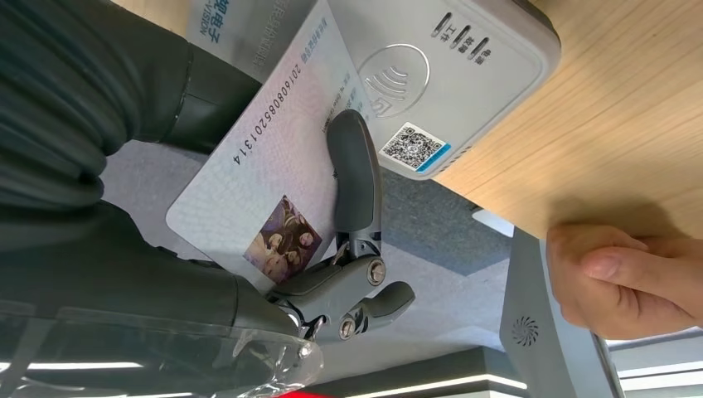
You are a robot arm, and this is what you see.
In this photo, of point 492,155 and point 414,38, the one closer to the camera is point 414,38.
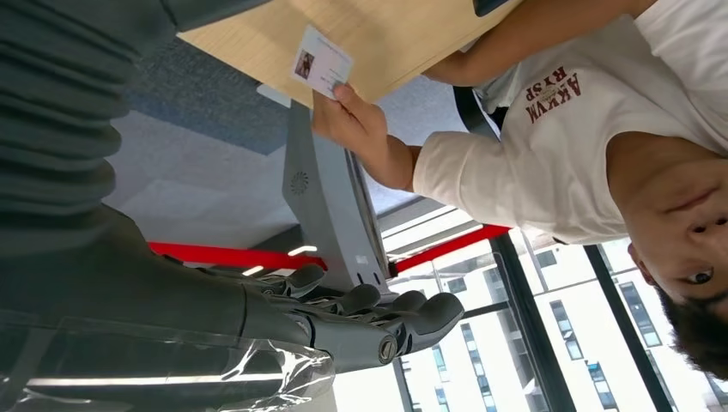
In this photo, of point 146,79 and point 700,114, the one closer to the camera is point 700,114.
